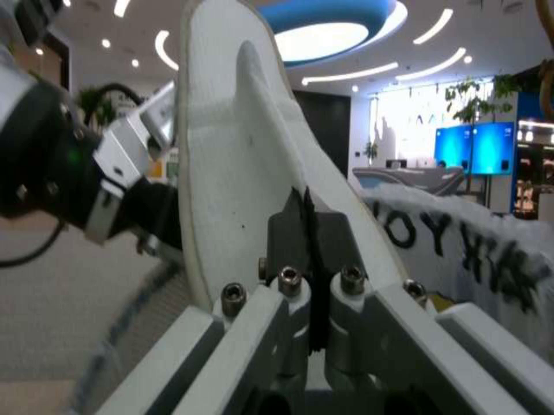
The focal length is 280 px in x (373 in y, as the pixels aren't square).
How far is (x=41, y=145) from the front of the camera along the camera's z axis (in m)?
0.172

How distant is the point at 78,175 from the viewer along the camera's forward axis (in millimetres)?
186

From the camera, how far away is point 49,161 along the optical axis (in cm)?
17.7
